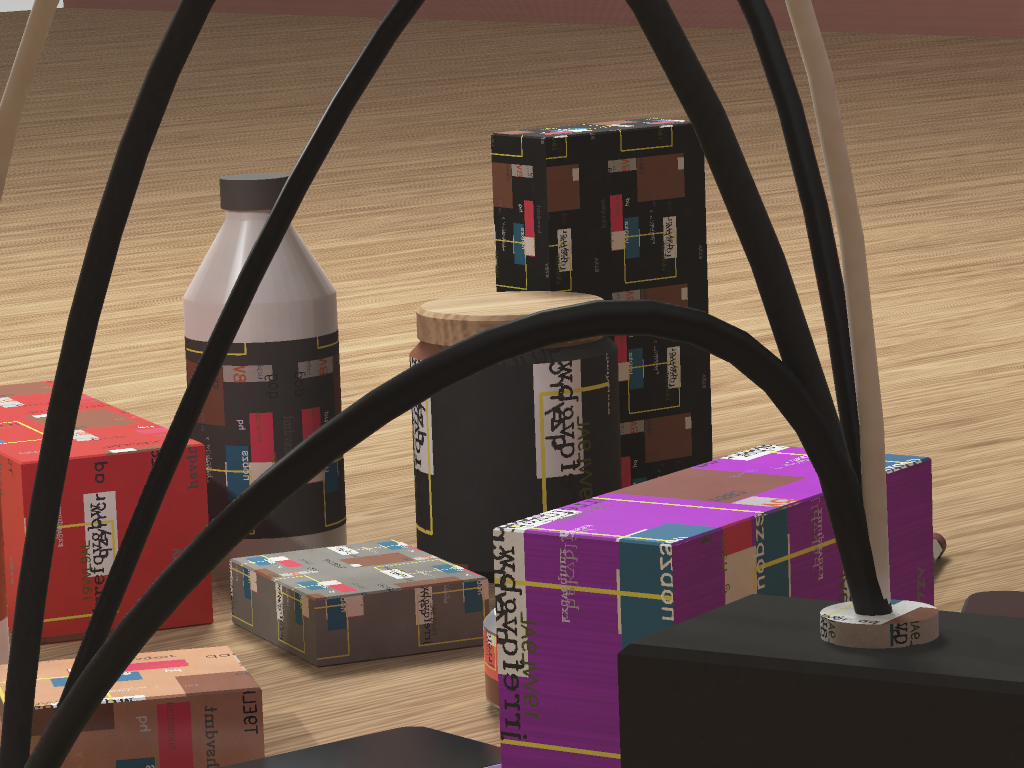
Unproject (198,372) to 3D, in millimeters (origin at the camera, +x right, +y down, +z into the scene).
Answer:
(-75, -3, 906)

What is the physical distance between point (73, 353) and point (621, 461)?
0.775 m

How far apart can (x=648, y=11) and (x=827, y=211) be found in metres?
0.066

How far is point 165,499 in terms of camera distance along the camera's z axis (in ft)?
4.956

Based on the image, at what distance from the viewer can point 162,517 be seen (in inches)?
59.49

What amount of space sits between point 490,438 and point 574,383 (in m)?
0.042

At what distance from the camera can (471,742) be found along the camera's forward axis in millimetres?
1284

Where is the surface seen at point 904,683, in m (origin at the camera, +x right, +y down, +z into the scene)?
(0.078, 0.059, 0.755)

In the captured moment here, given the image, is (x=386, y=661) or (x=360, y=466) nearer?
(x=386, y=661)

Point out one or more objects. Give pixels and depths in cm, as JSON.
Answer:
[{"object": "bottle", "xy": [267, 373], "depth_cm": 161.2}, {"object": "jar", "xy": [510, 428], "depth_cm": 156.9}]

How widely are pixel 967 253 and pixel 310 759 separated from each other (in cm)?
145.5

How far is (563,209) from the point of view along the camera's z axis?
1646 mm

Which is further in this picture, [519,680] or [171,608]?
[519,680]

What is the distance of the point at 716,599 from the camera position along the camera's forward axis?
118.2 centimetres

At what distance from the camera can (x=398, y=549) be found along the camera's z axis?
1.526 metres

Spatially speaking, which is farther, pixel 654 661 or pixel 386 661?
pixel 386 661

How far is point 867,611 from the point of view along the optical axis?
0.784 metres

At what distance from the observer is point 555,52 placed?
495.5cm
